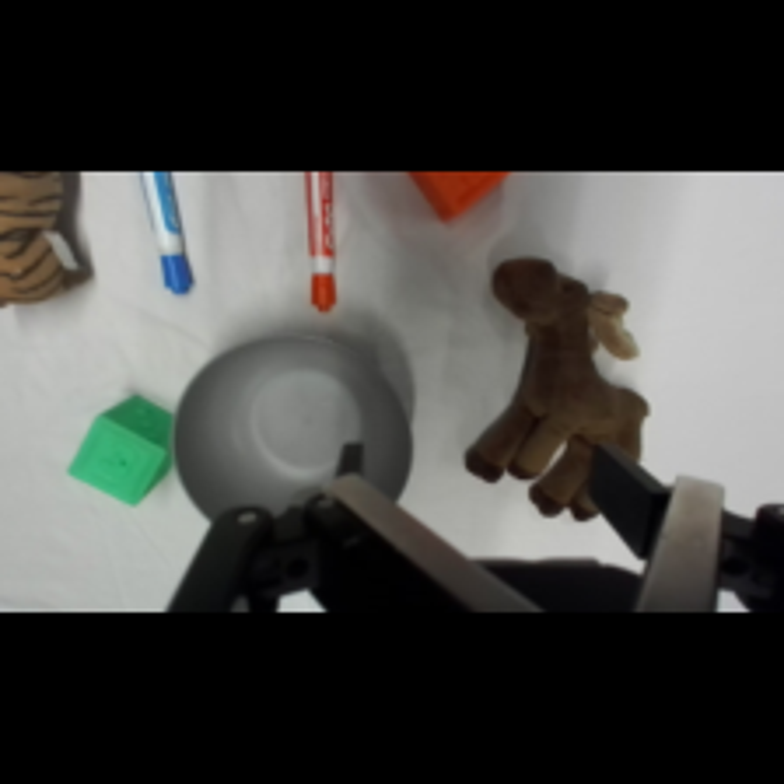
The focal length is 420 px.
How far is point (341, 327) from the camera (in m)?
0.34
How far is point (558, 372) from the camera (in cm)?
30.5
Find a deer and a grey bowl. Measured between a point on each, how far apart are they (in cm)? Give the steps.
Deer: at (565, 390), depth ≈ 30.4 cm
Grey bowl: at (295, 425), depth ≈ 36.0 cm
Gap in the image plane ≈ 20.8 cm
Depth gap = 36.0 - 30.4 = 5.6 cm
Total distance = sqrt(gap in the image plane^2 + depth gap^2) = sqrt(20.8^2 + 5.6^2) = 21.5 cm
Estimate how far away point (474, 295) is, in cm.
33.8
